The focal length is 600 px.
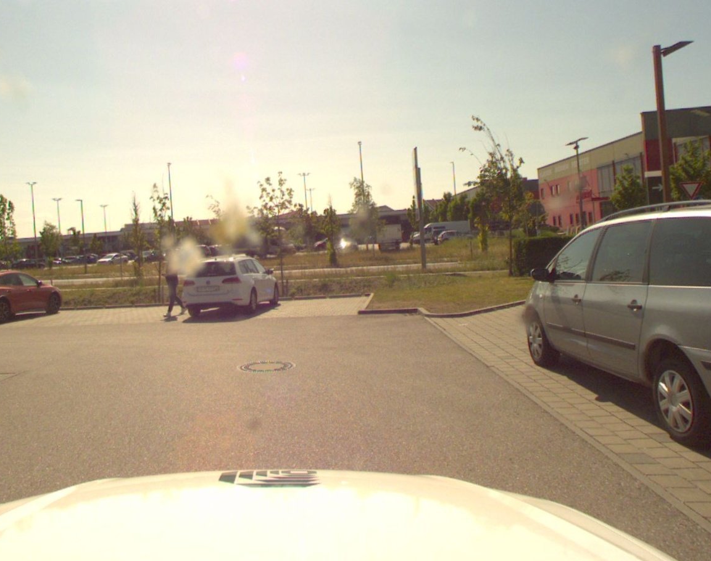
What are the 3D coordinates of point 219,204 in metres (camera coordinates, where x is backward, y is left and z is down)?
(-53.37, 12.73, -6.90)

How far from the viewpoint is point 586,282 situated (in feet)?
20.3

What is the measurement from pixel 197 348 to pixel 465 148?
1635 centimetres

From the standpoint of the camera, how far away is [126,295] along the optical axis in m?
27.1

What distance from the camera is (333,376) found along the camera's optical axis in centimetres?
705

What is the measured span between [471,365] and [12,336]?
9.87 m

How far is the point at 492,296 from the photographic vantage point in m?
15.0

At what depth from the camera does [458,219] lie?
7716cm

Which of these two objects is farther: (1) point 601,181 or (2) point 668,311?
(1) point 601,181

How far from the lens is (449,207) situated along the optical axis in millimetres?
77369

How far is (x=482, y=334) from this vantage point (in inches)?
398

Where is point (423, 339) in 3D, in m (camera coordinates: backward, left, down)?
(-9.64, -0.96, 0.89)

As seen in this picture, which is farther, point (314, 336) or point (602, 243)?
point (314, 336)

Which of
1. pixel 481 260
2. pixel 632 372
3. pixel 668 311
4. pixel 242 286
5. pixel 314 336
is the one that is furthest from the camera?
pixel 481 260

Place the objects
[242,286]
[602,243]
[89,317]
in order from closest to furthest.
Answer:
[602,243] < [242,286] < [89,317]

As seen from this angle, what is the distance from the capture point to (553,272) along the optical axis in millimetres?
7143

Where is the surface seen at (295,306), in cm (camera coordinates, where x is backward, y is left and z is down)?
(-1630, 175, 70)

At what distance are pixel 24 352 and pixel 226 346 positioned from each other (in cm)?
350

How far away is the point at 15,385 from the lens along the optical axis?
669 centimetres

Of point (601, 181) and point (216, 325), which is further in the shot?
point (601, 181)

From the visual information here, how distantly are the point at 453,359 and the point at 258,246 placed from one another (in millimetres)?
52485

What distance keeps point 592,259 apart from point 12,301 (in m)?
15.9

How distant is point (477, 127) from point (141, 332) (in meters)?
15.7
